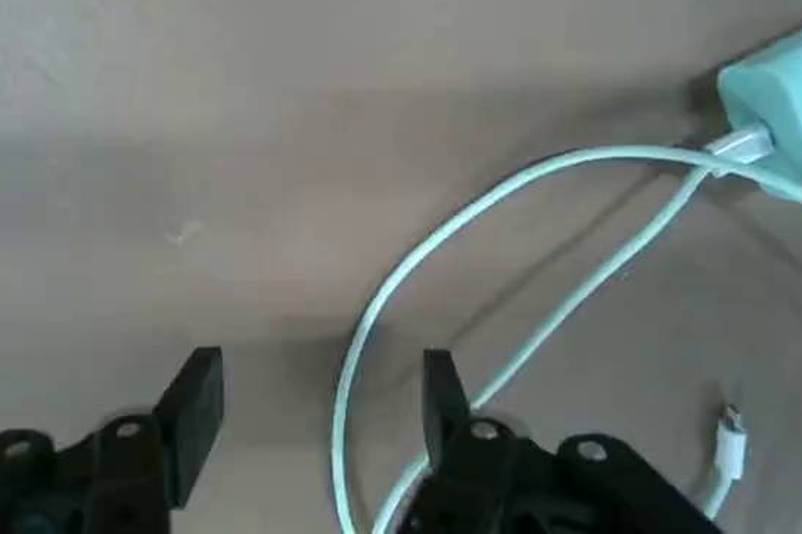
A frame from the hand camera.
Lining up with the charger near (x=780, y=108) — what's the left/right and up/down move for the gripper?
Right: 122 millimeters / up: 72 millimeters
Measured only along the gripper's pointing direction, how far away from the fingertips is the charger near (x=780, y=108)?
Approximately 7 millimeters
